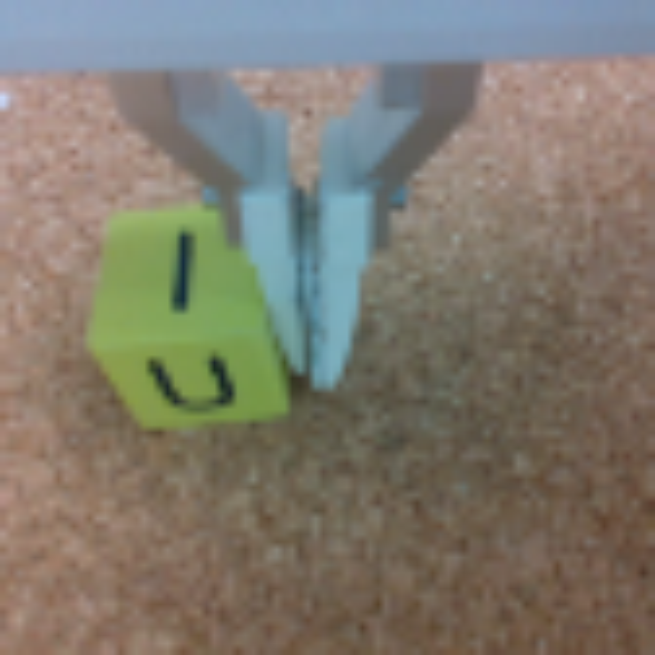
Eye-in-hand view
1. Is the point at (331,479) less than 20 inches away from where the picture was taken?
yes
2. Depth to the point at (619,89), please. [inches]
Seen from the camera, the point at (619,89) lies at a depth of 9.2 inches.
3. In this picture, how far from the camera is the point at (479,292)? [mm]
The point at (479,292) has a depth from the camera of 199 millimeters.
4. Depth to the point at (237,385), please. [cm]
Measured from the camera, the point at (237,385) is 18.8 centimeters away.
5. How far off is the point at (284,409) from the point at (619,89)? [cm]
The Euclidean distance from the point at (619,89) to the point at (284,409) measures 13.6 centimeters.
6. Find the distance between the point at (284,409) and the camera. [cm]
In this image, the depth of the point at (284,409) is roughly 18.3 centimeters.
